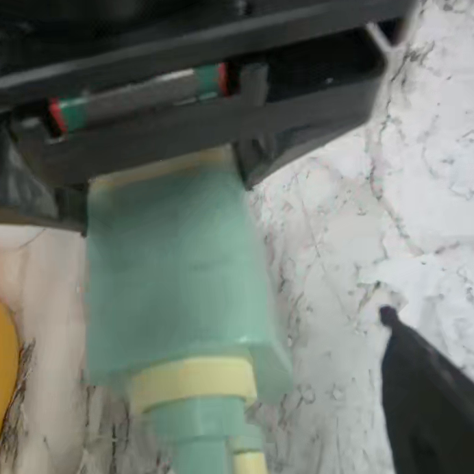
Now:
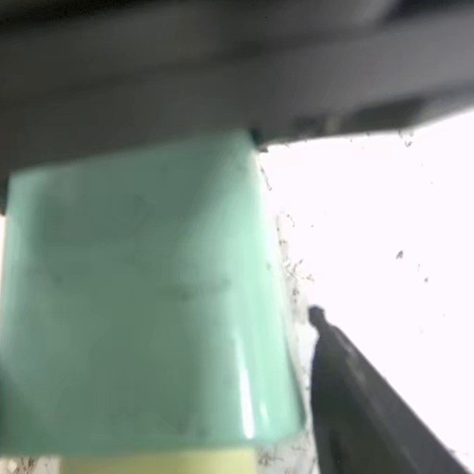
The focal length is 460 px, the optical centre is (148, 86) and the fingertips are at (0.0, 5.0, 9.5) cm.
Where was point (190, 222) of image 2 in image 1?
[206, 226]
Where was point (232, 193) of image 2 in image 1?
[233, 205]
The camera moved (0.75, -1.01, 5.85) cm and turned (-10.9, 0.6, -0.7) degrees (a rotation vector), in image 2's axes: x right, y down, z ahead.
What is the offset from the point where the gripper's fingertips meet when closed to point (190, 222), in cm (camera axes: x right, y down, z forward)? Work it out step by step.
In image 1: (206, 226)
Lens distortion: small
Without the rotation = (206, 226) rotated by (10.9, -0.6, 0.7) degrees = (198, 135)
Disparity in y = 135 - 222 = -87 px
Pixels from centre = 135 - 86 = 49 px
Depth = (focal length * move down - pixels from centre * move ahead) / disparity = (460 * (-1.01) - 49 * 5.85) / (-87) = (-464.6 - 286.65) / (-87) = -751.25 / (-87) = 8.6 cm
Right of the camera: about 0.8 cm
Down from the camera: about 2.4 cm
Offset = (right, down, depth) - fingertips = (0.8, 2.4, 8.6) - (0.0, 5.0, 9.5) = (0.8, -2.6, -0.9) cm
Between the fingers? no
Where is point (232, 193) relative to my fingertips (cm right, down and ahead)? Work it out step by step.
In image 1: (233, 205)
Lens distortion: small, but non-square pixels can throw off triangulation
Depth by eye: about 8.0 cm
Right of the camera = (x - centre x) * depth / focal length = (232 - 148) * 8.0 / 460 = 1.5 cm
Down from the camera = (y - centre y) * depth / focal length = (193 - 86) * 8.0 / 460 = 1.9 cm
Offset = (right, down, depth) - fingertips = (1.5, 1.9, 8.0) - (0.0, 5.0, 9.5) = (1.5, -3.1, -1.5) cm
Between the fingers? no
